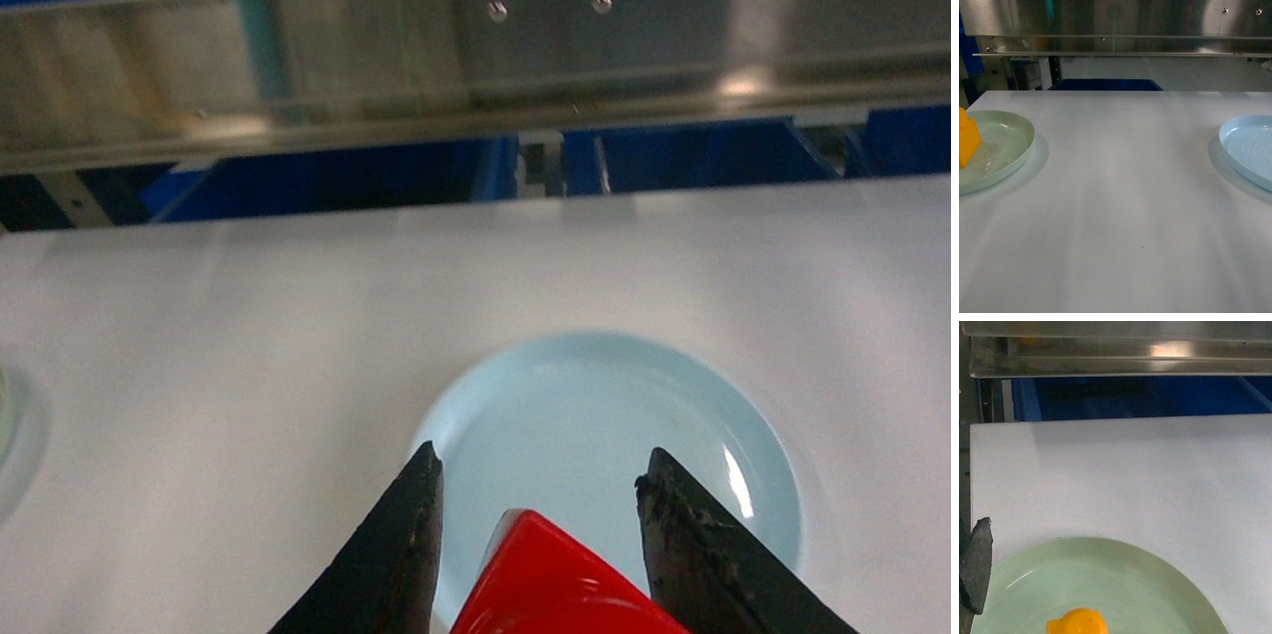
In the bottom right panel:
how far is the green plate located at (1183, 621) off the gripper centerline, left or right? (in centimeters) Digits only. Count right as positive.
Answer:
3.6
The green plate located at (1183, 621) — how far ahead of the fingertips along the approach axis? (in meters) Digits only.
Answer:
0.101
